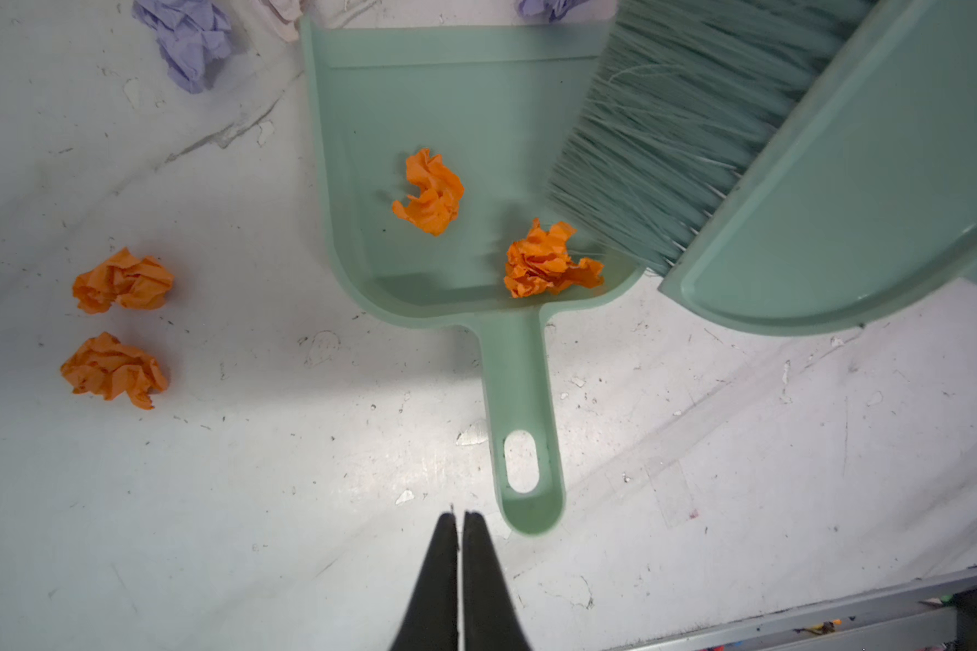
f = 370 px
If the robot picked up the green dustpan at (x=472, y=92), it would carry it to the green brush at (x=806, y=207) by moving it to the right in the frame.
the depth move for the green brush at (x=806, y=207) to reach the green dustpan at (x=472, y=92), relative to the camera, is farther
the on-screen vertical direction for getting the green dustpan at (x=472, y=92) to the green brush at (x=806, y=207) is down
